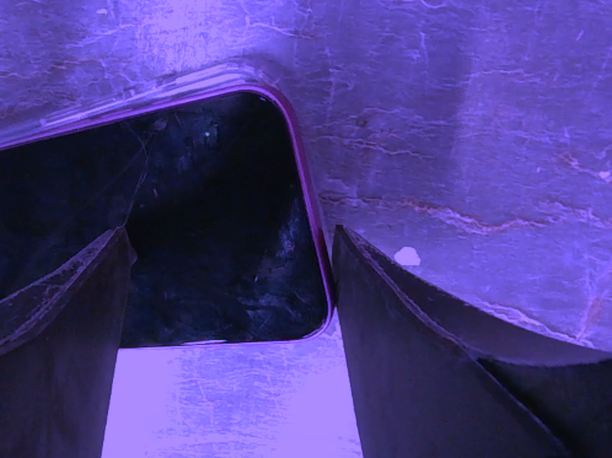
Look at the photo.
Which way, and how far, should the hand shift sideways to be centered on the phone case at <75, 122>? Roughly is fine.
Left: 5 cm.
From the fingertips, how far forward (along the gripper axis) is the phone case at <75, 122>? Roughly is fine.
About 4 cm.
